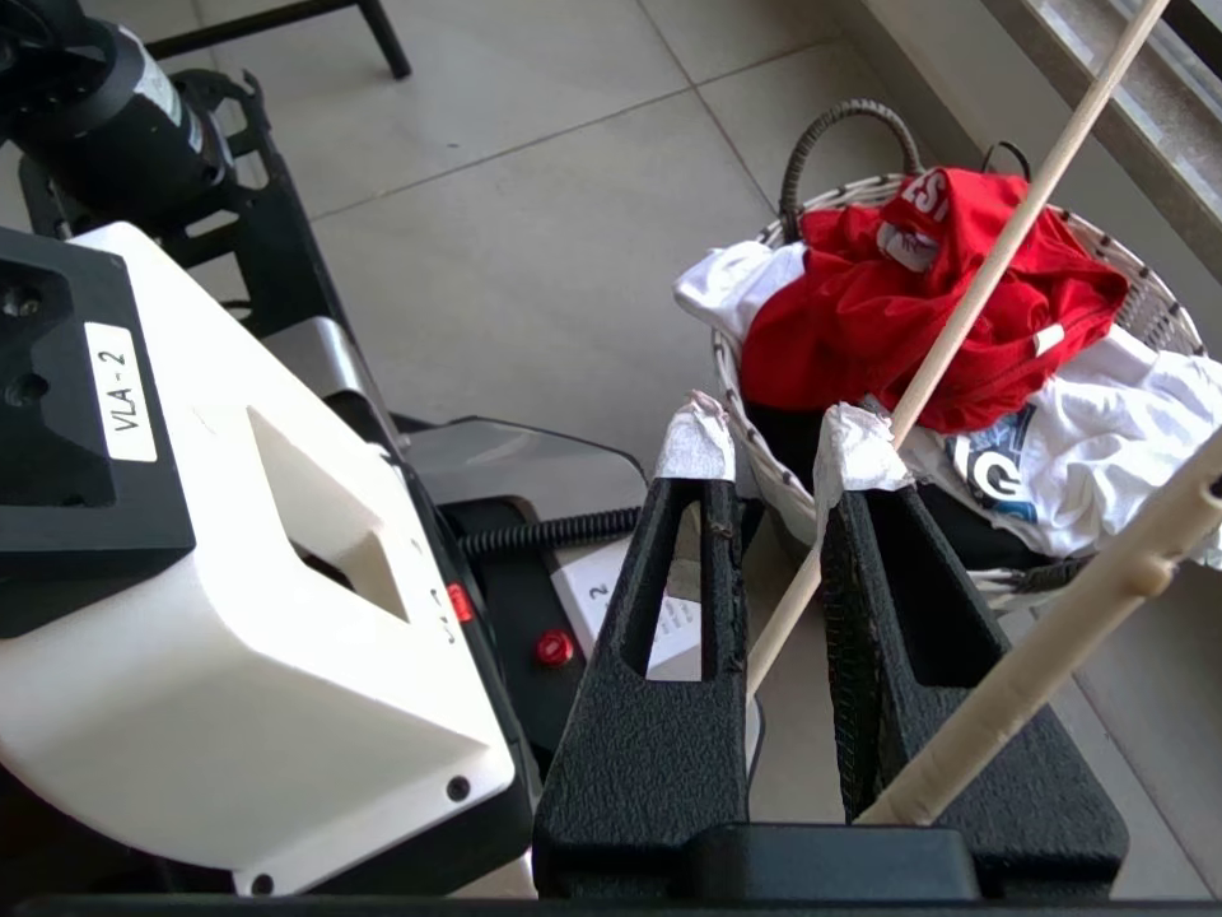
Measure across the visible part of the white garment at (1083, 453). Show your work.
Physical size ≈ 20.6 cm
Endpoints: (988, 517), (1220, 363)
Size in the image = √((1220 - 988)² + (517 - 363)²) = 278 px
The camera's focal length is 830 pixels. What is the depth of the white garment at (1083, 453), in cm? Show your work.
Distance from the camera = focal length · physical size / size in the image = 830 · 20.6 / 278 = 61.5 cm
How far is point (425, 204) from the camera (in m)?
1.097
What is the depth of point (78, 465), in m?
0.187
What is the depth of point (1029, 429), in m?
0.603
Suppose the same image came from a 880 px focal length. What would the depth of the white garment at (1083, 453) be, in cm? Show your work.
Distance from the camera = focal length · physical size / size in the image = 880 · 20.6 / 278 = 65.2 cm
